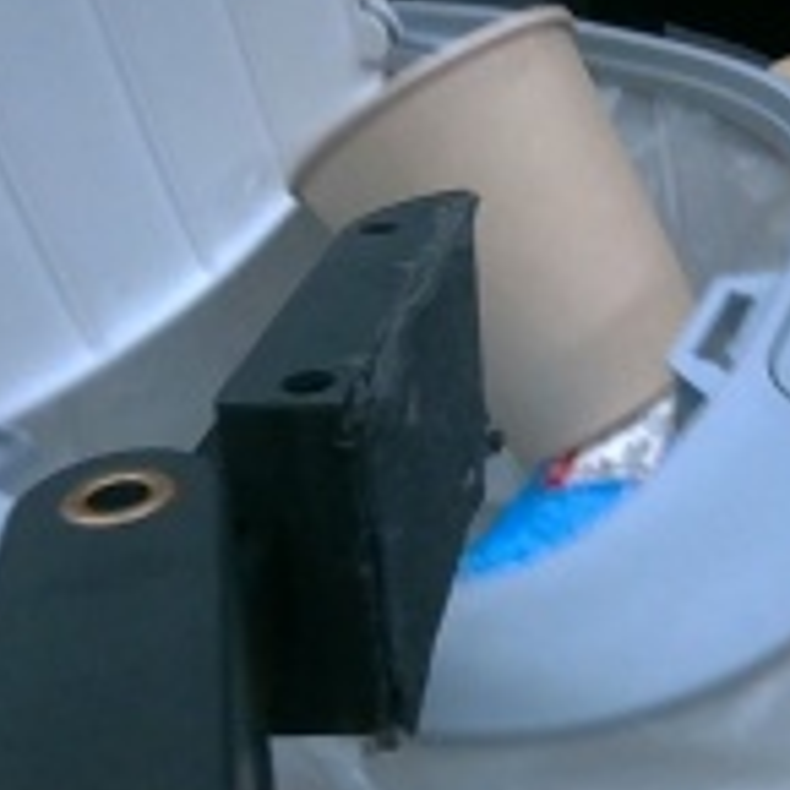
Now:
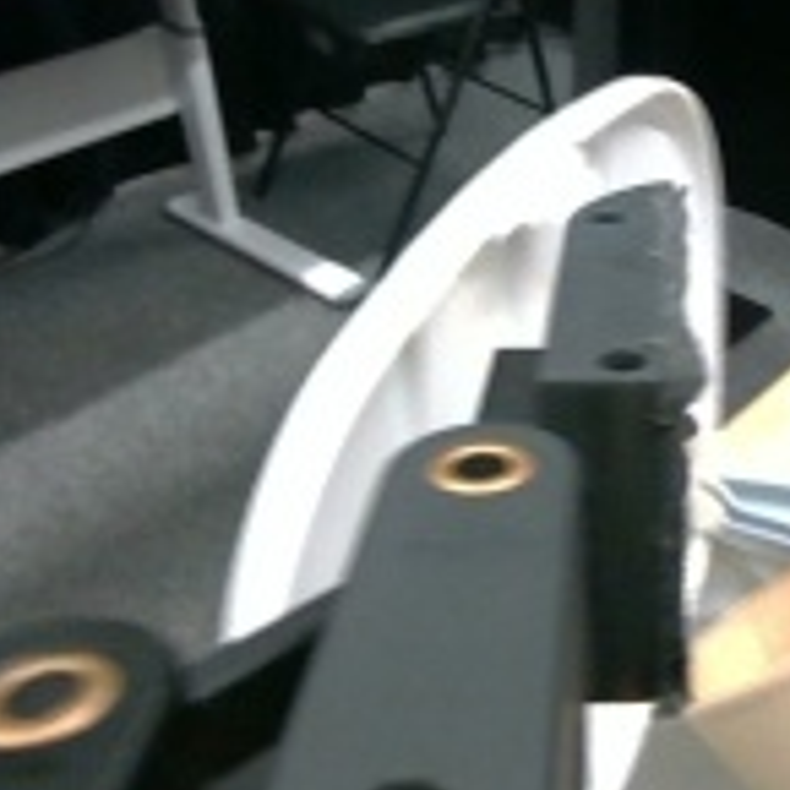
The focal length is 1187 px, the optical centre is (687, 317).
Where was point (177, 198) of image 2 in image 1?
hidden
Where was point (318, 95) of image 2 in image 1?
out of view
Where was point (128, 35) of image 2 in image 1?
out of view
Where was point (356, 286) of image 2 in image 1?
hidden
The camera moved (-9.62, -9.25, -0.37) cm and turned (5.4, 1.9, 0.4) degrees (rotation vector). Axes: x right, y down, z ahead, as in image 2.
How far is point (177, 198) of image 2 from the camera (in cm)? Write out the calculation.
In image 1: hidden, so can't triangulate
Depth ≈ 226.4 cm
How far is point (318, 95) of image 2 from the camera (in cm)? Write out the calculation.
In image 1: out of view, so can't triangulate
Depth ≈ 254.2 cm
